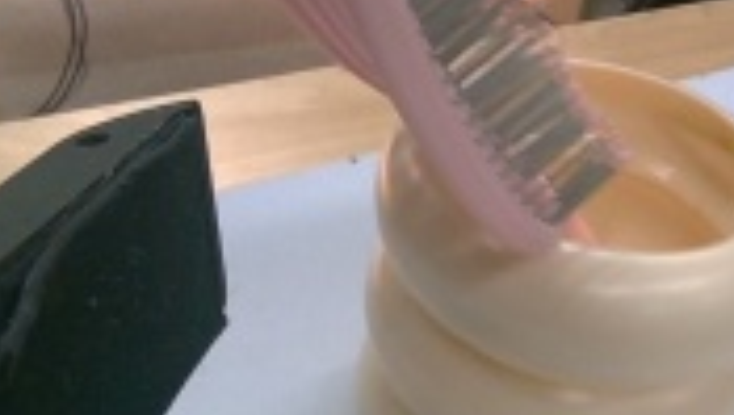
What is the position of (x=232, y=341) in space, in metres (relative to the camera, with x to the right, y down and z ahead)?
(-0.037, 0.039, 0.288)

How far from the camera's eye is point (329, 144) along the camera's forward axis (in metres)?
0.404

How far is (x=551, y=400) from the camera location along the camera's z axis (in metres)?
0.193

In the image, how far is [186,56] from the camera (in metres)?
1.759

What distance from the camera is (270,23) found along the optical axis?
1886 millimetres

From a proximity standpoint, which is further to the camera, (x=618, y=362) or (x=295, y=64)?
(x=295, y=64)

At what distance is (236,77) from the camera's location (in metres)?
1.710

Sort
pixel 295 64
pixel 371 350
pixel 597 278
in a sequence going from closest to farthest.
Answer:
1. pixel 597 278
2. pixel 371 350
3. pixel 295 64

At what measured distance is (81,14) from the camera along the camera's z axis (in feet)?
5.886

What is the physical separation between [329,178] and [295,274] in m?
0.055

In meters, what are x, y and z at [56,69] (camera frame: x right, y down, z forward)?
(-0.517, -0.243, 1.687)

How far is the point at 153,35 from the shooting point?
180.6 cm

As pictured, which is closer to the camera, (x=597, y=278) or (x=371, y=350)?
(x=597, y=278)

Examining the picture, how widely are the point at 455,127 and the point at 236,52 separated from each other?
1.692 metres

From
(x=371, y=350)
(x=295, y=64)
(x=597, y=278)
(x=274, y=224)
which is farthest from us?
(x=295, y=64)

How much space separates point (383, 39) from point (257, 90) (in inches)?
12.84

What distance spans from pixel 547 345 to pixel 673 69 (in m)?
0.341

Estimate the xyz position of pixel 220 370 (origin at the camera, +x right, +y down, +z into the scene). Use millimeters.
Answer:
(-39, 46, 280)

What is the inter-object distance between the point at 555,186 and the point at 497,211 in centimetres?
1.1

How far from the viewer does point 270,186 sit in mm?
350

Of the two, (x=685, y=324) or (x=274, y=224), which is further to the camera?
(x=274, y=224)

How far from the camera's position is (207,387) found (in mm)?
275
